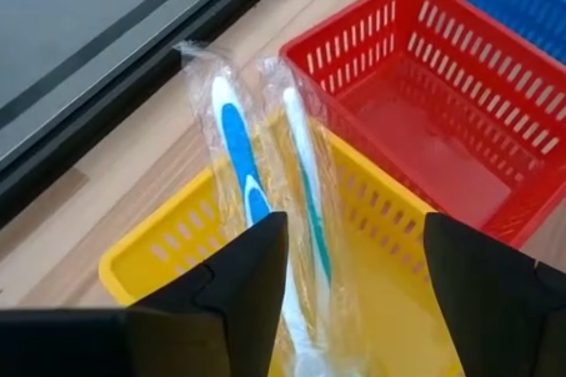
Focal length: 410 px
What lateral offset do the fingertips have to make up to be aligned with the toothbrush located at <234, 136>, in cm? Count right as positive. -5.0
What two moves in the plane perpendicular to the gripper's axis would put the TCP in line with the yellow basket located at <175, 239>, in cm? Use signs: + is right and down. [-7.8, 4.1]
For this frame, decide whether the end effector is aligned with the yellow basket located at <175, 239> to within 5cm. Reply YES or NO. NO.
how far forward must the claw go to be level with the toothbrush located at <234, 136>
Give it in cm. 7.9
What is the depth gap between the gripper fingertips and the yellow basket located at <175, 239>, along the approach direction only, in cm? 6.6
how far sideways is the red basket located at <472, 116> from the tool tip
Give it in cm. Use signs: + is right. 8.9
